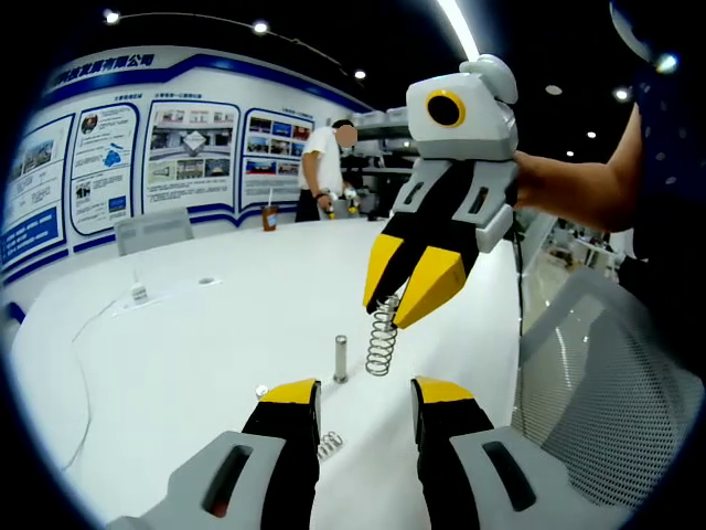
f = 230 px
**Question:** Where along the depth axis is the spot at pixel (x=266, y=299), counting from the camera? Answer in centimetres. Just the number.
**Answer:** 40.6

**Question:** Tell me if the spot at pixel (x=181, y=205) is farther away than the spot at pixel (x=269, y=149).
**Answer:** No.

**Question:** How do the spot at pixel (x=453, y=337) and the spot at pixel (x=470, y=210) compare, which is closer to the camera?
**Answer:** spot at pixel (x=470, y=210)

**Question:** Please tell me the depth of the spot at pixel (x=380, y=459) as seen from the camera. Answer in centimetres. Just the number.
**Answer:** 14.8

